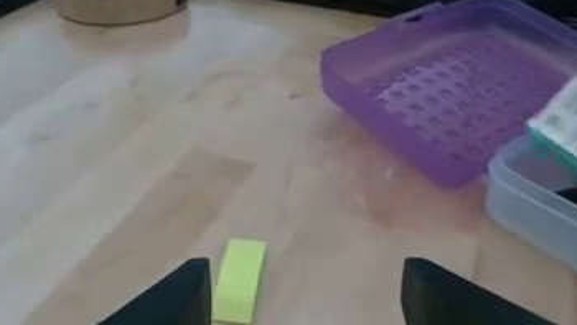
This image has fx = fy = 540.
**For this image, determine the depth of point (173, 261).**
~274 millimetres

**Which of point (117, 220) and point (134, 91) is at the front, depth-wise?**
Point (117, 220)

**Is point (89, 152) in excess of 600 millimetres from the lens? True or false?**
False

